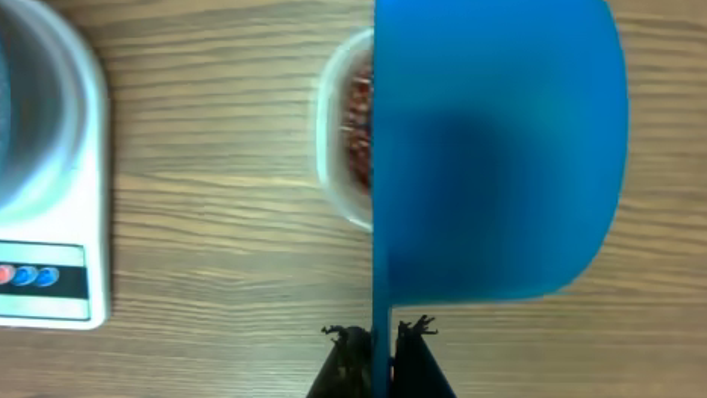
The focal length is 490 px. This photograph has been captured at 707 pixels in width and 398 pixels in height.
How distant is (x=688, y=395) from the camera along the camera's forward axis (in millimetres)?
348

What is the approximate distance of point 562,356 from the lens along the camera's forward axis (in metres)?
0.35

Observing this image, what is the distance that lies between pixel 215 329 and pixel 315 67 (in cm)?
19.6

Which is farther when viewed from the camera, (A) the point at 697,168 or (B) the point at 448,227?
(A) the point at 697,168

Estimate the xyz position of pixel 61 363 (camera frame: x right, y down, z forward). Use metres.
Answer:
(-0.206, 0.117, 0.371)

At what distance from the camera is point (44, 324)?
35.1 centimetres

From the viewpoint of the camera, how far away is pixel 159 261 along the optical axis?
13.98 inches

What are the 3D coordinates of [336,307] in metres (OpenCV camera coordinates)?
(-0.011, 0.077, 0.353)

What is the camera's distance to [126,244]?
35.5cm

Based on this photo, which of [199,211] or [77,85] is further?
[199,211]

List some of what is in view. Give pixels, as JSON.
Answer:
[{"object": "blue scoop", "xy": [497, 132]}, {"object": "clear plastic tub", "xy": [335, 133]}]

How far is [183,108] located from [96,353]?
186 millimetres

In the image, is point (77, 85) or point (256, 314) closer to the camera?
point (77, 85)

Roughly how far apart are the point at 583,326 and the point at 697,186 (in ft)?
0.42

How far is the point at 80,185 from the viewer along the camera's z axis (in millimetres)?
326

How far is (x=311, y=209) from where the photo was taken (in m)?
0.34

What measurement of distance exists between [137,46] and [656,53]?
0.35m

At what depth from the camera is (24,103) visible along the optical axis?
0.25 metres
